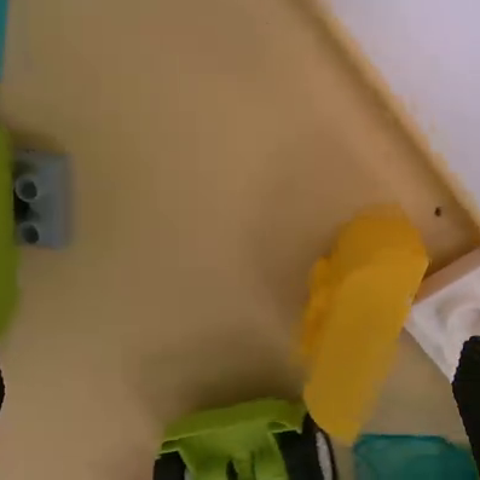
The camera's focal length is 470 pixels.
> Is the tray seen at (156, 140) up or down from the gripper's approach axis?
up
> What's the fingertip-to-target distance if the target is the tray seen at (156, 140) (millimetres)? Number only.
83
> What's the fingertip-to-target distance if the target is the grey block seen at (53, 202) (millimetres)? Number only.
96
